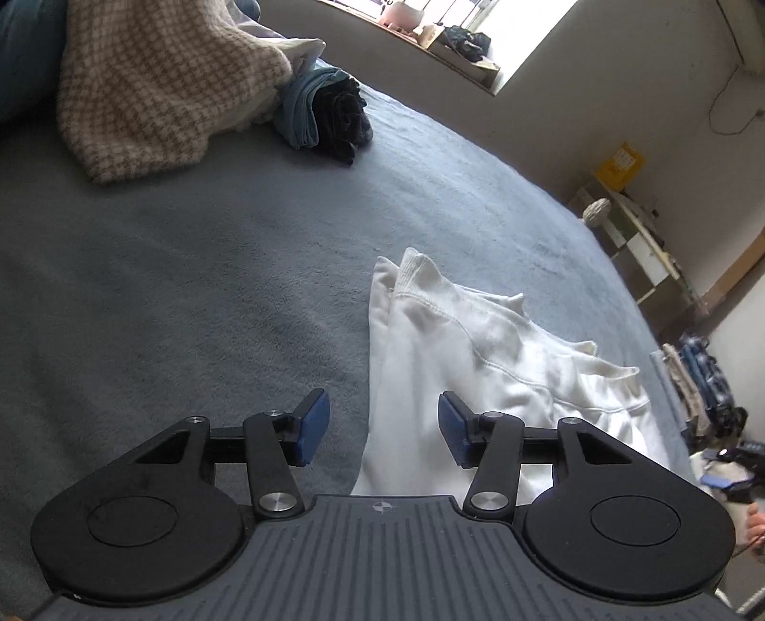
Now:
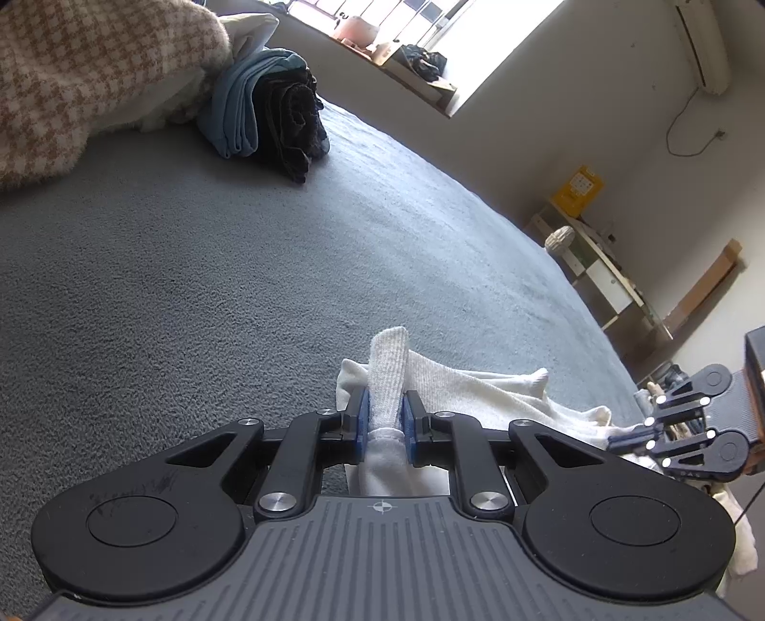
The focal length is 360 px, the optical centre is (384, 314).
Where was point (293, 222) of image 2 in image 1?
[343, 191]
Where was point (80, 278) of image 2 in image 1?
[223, 218]
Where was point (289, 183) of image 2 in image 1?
[341, 164]
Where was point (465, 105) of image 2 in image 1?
[509, 84]
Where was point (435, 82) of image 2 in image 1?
[480, 63]
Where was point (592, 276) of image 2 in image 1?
[632, 249]
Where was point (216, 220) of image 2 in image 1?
[295, 190]
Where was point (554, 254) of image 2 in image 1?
[591, 224]
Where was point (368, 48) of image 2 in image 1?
[415, 31]
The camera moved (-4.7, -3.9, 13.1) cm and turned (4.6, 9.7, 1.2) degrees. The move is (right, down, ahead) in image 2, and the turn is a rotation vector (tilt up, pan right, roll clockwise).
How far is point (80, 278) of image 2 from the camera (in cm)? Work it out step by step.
Match in image 1: (223, 218)
Lens distortion: too large to triangulate
Depth by eye ≈ 10.7 cm
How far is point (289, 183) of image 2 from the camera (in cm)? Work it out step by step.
Match in image 1: (341, 164)
Lens distortion: too large to triangulate
Depth by eye ≈ 28.2 cm
